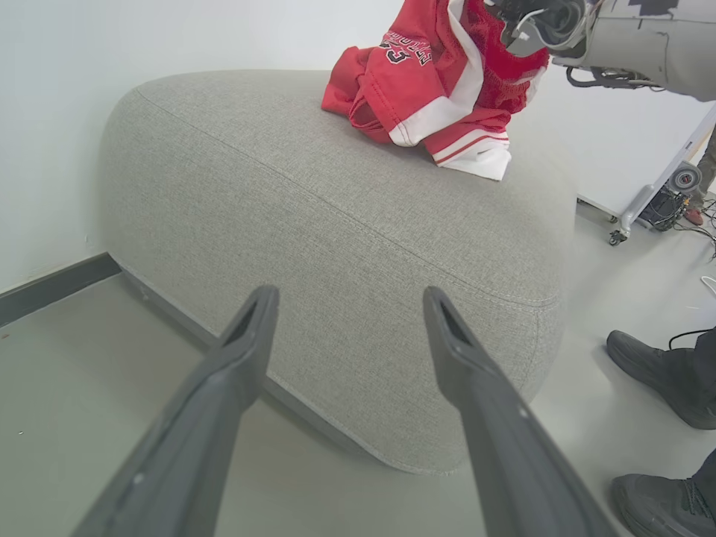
[request] Which of these is closer to the viewer: the grey seat @ x=344, y=209 or the spot at pixel x=644, y=280?
[reply] the grey seat @ x=344, y=209
[request] Is the spot at pixel x=100, y=300 farther from the camera than the spot at pixel x=625, y=165?
[reply] no
[request] how far away is the spot at pixel x=374, y=289 from the camera in this shot
[reply] 31.7cm
[request] Looking at this photo, what's the depth of the spot at pixel x=625, y=136?
[reply] 139.6cm
[request] Give the depth of the spot at pixel x=689, y=234 relative to the camera.
[reply] 200.3cm
[request] distance camera the spot at pixel x=54, y=280
[reply] 52.1cm
[request] Find the distance between the spot at pixel x=374, y=289 and the grey seat @ x=344, y=209.
[reply] 7.8cm
[request] What distance separates the spot at pixel x=689, y=234 from the spot at pixel x=100, y=300?
[reply] 270.7cm
